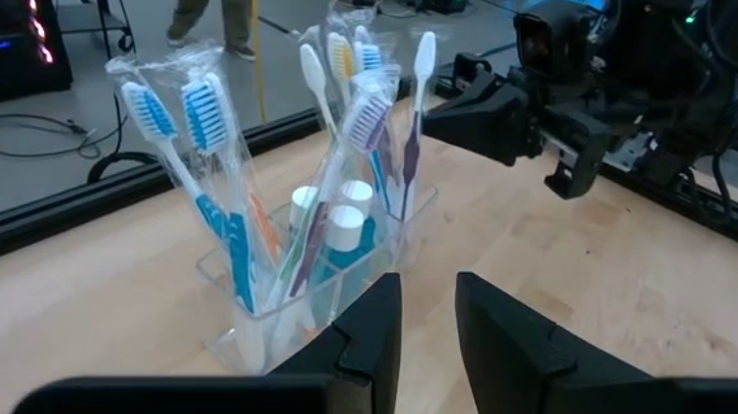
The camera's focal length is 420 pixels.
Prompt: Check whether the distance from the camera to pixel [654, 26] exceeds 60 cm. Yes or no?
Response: no

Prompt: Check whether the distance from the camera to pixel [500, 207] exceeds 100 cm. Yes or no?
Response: no

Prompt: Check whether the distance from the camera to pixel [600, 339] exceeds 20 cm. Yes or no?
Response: yes

